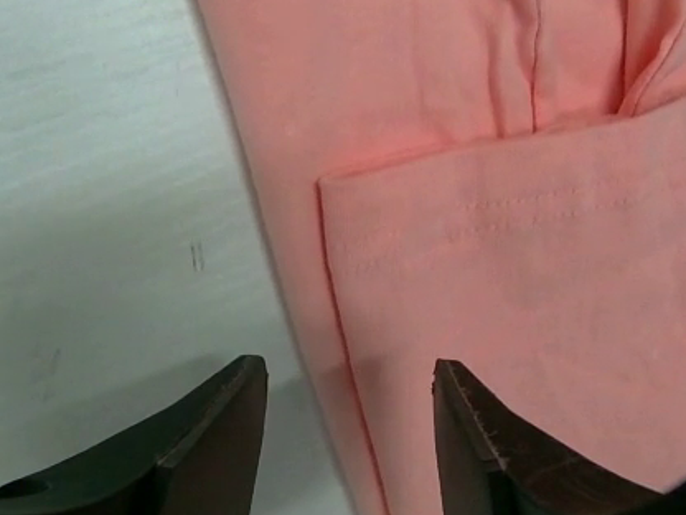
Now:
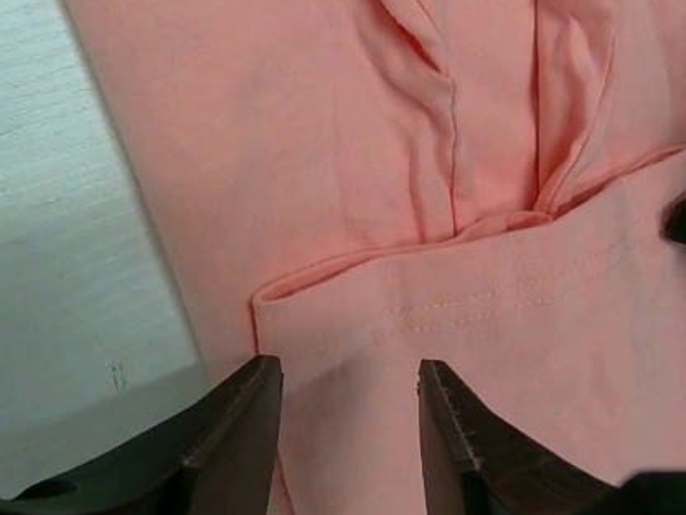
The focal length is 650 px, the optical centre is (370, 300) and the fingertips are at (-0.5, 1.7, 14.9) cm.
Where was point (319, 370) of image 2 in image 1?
[388, 260]
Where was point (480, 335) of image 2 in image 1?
[558, 237]
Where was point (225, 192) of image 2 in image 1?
[299, 70]
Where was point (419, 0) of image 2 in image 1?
out of view
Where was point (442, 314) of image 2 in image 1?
[520, 210]
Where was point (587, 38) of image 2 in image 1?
out of view
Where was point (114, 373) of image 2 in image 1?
[193, 253]
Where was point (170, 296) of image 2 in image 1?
[241, 175]
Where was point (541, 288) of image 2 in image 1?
[624, 188]
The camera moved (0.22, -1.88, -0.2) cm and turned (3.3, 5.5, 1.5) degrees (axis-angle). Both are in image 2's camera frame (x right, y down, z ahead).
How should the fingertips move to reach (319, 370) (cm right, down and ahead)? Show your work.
In image 1: (388, 260)
Lens distortion: small
Without the rotation = (388, 260) rotated by (-3.3, -5.5, -1.5) degrees = (325, 298)
Disparity in y = 298 - 370 = -72 px
Pixels from centre = 298 - 300 = -2 px
Depth = (focal length · move down - pixels from centre · move ahead) / disparity = (650 · (-1.88) - (-2) · (-0.2)) / (-72) = (-1222 - 0.4) / (-72) = -1222.4 / (-72) = 17.0 cm
Right of the camera = (x - centre x) · depth / focal length = (319 - 370) · 17.0 / 650 = -1.3 cm
Down from the camera = (y - centre y) · depth / focal length = (370 - 300) · 17.0 / 650 = 1.8 cm
Offset = (right, down, depth) - fingertips = (-1.3, 1.8, 17.0) - (-0.5, 1.7, 14.9) = (-0.8, 0.1, 2.1) cm
Would the fingertips close on that exact spot? maybe
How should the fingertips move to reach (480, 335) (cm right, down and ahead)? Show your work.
In image 1: (558, 237)
Lens distortion: small
Without the rotation = (558, 237) rotated by (-3.3, -5.5, -1.5) degrees = (490, 272)
Disparity in y = 272 - 335 = -63 px
Pixels from centre = 272 - 300 = -28 px
Depth = (focal length · move down - pixels from centre · move ahead) / disparity = (650 · (-1.88) - (-28) · (-0.2)) / (-63) = (-1222 - 5.6) / (-63) = -1227.6 / (-63) = 19.5 cm
Right of the camera = (x - centre x) · depth / focal length = (480 - 370) · 19.5 / 650 = 3.3 cm
Down from the camera = (y - centre y) · depth / focal length = (335 - 300) · 19.5 / 650 = 1.1 cm
Offset = (right, down, depth) - fingertips = (3.3, 1.1, 19.5) - (-0.5, 1.7, 14.9) = (3.8, -0.6, 4.6) cm
Would the fingertips close on that exact spot? no
